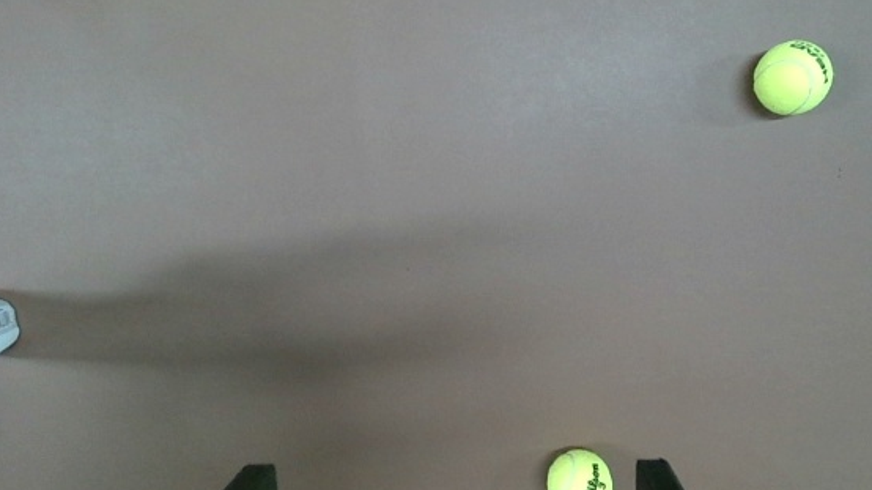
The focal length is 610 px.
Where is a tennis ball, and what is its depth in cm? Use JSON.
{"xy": [580, 484], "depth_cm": 62.0}
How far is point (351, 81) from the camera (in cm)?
60.5
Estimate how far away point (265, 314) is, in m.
0.65
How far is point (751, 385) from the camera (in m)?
0.66
